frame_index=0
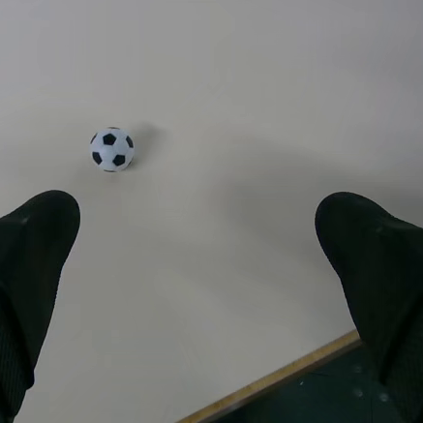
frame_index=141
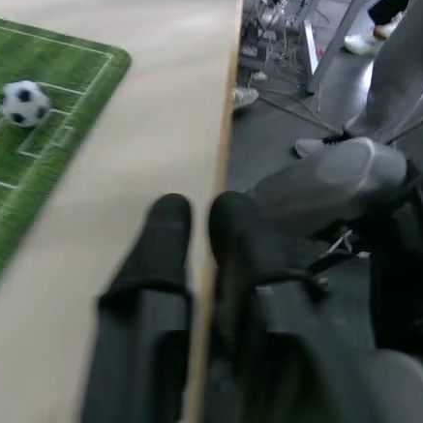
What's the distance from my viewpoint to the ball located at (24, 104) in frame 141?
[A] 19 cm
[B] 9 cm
[A] 19 cm
